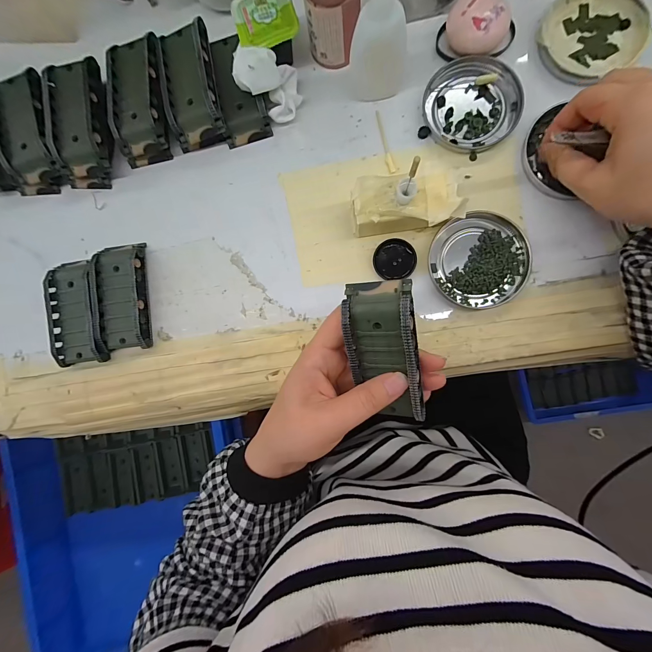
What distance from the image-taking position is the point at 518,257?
0.848 ft

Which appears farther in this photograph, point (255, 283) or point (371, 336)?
point (255, 283)

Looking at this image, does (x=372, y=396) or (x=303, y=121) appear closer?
(x=372, y=396)

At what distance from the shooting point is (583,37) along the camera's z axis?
0.260 metres

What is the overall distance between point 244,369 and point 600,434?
1.159 metres

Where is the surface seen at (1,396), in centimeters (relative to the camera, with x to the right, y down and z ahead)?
(-31.5, 6.8, 29.8)

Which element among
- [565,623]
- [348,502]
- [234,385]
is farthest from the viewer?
[234,385]

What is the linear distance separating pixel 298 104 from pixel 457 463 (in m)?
0.343

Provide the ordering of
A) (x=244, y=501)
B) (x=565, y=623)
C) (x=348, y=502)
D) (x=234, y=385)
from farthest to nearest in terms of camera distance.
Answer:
(x=234, y=385)
(x=244, y=501)
(x=348, y=502)
(x=565, y=623)

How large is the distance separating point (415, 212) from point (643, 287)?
0.537 feet

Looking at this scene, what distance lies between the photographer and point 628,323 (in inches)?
9.44

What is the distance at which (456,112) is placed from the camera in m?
0.266

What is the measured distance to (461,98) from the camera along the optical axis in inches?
10.58

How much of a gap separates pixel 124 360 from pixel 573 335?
388mm

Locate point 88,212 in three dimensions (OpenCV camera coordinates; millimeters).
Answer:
(-230, -110, 298)

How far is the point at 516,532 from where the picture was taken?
178 millimetres

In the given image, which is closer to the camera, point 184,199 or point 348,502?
point 348,502

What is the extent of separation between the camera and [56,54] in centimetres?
29.5

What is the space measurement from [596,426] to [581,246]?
0.982 m

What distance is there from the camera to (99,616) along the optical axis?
0.554 meters

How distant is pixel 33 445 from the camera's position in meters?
0.498

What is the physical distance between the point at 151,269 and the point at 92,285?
0.163ft

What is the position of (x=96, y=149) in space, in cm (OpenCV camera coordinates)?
(-20.0, -15.4, 26.8)
